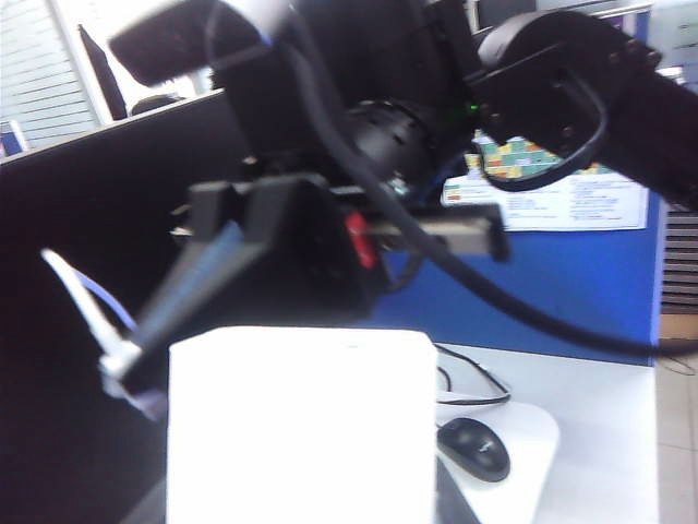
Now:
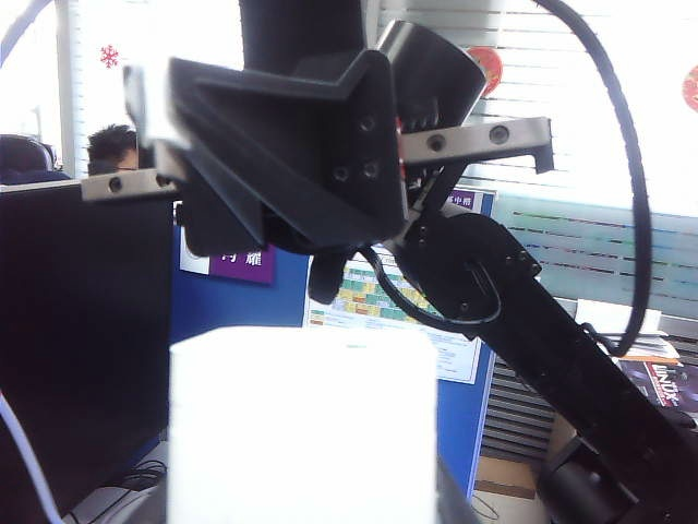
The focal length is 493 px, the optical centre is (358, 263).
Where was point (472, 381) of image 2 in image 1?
[642, 225]
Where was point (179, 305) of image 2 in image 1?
hidden
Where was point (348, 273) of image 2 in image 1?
[478, 136]
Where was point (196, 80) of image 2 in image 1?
moved
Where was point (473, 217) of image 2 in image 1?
moved
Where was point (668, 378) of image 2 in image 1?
out of view
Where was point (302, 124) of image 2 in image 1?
moved
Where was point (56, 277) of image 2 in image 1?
hidden
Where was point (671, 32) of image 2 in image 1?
out of view
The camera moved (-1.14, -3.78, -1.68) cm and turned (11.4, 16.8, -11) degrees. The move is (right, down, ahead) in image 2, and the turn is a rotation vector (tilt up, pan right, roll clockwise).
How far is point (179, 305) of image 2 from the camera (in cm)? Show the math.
Same point in image 1: hidden, so can't triangulate
Depth by eye ≈ 90.0 cm
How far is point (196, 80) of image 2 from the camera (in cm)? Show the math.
Same point in image 1: it moved, so can't triangulate
Depth by eye ≈ 10.6 cm
